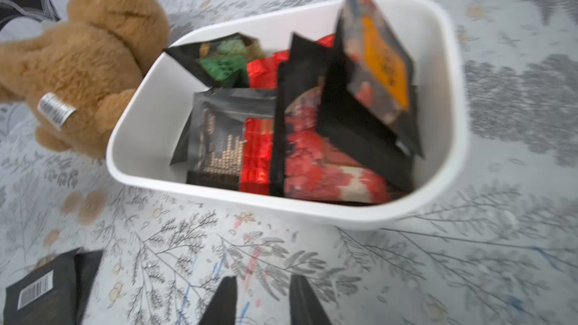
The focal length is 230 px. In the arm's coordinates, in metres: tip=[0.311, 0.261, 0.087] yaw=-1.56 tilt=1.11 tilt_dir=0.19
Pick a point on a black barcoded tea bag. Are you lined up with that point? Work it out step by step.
Black barcoded tea bag: at (39, 310)
Going straight down, the gripper lands at: (300, 304)
Gap right in the picture: about -0.231 m
Gap up in the picture: about -0.002 m
Picture right, in the arm's axes = (cos(yaw), sin(yaw)) = (cos(-1.56), sin(-1.56)) = (0.011, -1.000)
Picture up, in the arm's axes = (-sin(yaw), cos(yaw)) = (1.000, 0.011)
Move = gap right * picture right + gap up * picture up = -0.231 * (0.011, -1.000) + (-0.002) * (1.000, 0.011) = (-0.005, 0.231) m
New position = tip + move = (0.311, 0.261) + (-0.005, 0.231) = (0.306, 0.492) m
Length of the move = sqrt((-0.005)^2 + 0.231^2) = 0.231 m
Lined up (within 0.02 m)? 0.231 >= 0.02, so no
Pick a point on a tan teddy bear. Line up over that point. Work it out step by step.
Tan teddy bear: at (89, 53)
Going straight down, the gripper lands at: (300, 304)
Gap right in the picture: about -0.179 m
Gap up in the picture: about 0.201 m
Picture right, in the arm's axes = (cos(yaw), sin(yaw)) = (cos(-1.56), sin(-1.56)) = (0.011, -1.000)
Picture up, in the arm's axes = (-sin(yaw), cos(yaw)) = (1.000, 0.011)
Move = gap right * picture right + gap up * picture up = -0.179 * (0.011, -1.000) + 0.201 * (1.000, 0.011) = (0.199, 0.181) m
New position = tip + move = (0.311, 0.261) + (0.199, 0.181) = (0.510, 0.442) m
Length of the move = sqrt(0.199^2 + 0.181^2) = 0.269 m
Lined up before moving (within 0.02 m)? 0.269 >= 0.02, so no
